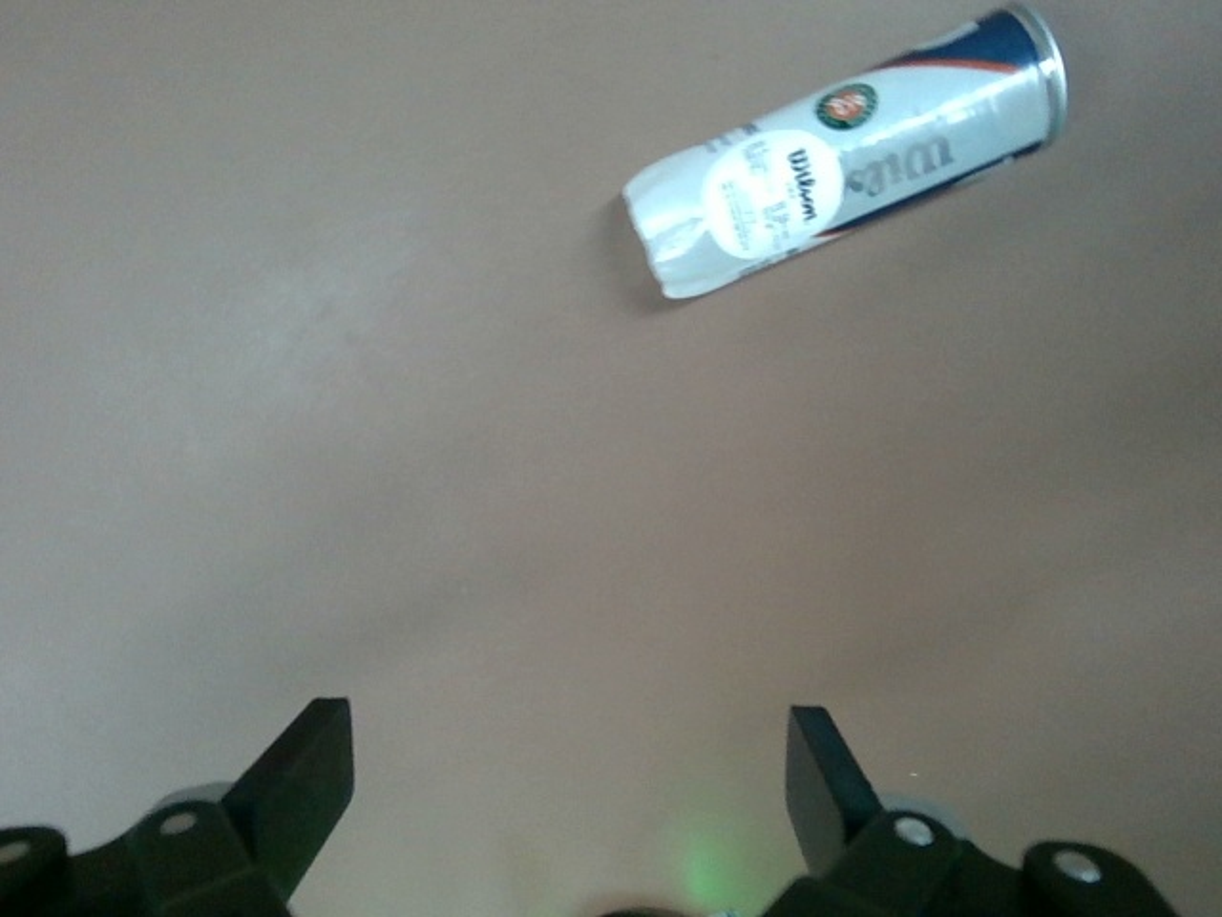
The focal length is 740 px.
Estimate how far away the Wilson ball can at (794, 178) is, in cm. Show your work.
Physical size ≈ 21.6 cm
Edge pixels: (644, 246), (1063, 59)
Apparent size = sqrt((1063 - 644)^2 + (246 - 59)^2) = 459 px
Distance = focal length * physical size / apparent size = 740 * 21.6 / 459 = 34.8 cm
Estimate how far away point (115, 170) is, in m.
0.448
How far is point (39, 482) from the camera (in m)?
0.525
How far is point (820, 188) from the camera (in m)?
0.371
